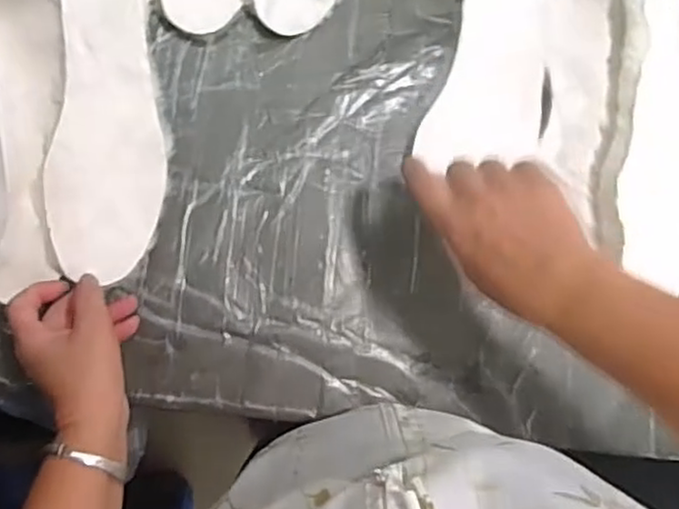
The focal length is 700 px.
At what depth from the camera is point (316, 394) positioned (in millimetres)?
563

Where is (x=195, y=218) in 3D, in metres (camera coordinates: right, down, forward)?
(-0.120, -0.030, 0.557)

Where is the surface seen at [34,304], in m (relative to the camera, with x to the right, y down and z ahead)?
(-0.228, 0.037, 0.494)

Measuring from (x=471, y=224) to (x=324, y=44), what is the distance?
0.753ft

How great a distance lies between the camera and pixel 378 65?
589 millimetres

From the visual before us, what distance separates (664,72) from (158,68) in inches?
16.15

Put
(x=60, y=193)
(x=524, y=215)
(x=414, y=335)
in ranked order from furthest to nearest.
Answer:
1. (x=414, y=335)
2. (x=60, y=193)
3. (x=524, y=215)

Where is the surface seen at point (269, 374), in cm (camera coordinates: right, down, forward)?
(-5.9, 9.4, 55.7)

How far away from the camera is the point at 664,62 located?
59.3cm

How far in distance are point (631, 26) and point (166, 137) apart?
0.381 m

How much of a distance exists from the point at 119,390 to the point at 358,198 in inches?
9.58

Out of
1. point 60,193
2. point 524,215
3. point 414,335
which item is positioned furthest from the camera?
point 414,335

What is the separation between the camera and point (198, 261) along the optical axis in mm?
555

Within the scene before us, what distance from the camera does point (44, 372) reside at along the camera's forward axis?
451mm

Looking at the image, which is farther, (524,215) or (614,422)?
(614,422)

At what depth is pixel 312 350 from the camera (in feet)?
1.850

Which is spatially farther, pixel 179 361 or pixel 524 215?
pixel 179 361

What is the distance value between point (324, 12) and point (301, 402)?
0.320m

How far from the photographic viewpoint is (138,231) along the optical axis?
1.752 feet

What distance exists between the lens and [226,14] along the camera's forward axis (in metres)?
0.565

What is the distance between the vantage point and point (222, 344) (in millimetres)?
552

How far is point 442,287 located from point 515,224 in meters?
0.149
